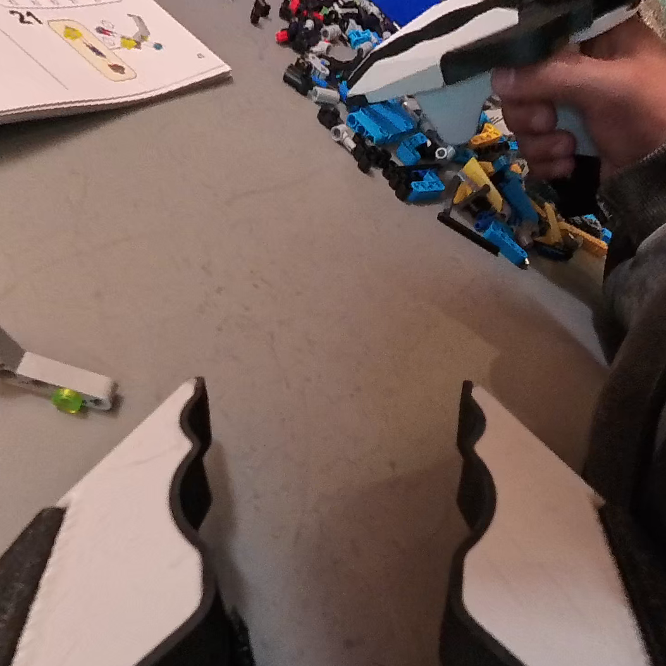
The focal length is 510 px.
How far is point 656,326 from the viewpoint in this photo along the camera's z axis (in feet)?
0.518

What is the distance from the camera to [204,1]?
335 mm

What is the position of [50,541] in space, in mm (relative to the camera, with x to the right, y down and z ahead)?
(-45, 34, 77)

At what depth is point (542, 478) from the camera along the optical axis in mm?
91

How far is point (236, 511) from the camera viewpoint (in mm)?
157

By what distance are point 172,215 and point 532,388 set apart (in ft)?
0.654

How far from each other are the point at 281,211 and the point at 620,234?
0.783 ft

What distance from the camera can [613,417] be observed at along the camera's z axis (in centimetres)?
14.4

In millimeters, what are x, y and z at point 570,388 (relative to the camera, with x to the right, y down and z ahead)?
(140, 36, 297)

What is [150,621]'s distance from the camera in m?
0.063

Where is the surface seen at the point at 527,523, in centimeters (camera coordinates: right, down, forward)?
(3.3, 3.2, 8.1)

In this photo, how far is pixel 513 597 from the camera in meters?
0.067

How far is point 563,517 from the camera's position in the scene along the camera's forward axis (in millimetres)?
82

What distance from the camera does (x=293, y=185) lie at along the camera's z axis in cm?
27.6
